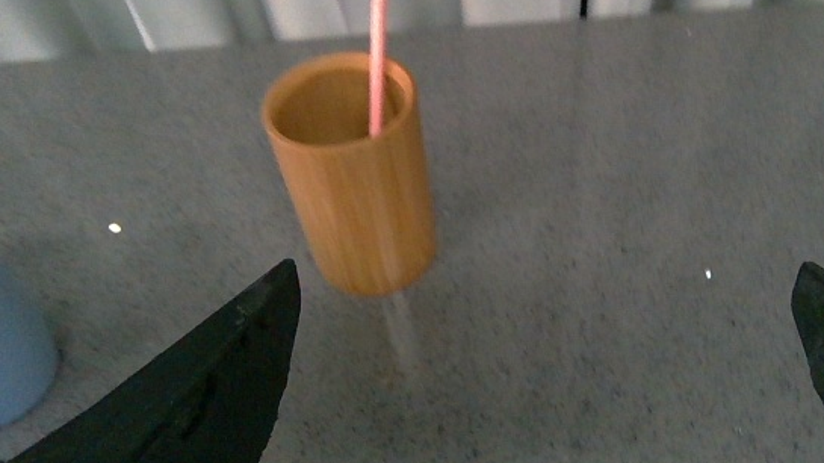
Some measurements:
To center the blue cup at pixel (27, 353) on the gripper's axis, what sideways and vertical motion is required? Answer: left: 9.9 inches; down: 7.3 inches
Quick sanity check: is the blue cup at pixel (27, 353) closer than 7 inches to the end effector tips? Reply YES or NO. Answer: NO
